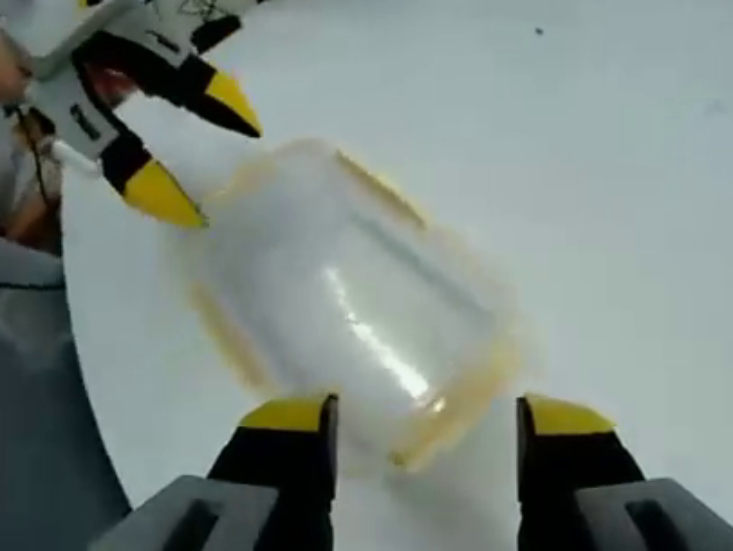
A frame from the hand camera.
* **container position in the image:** (360, 306)
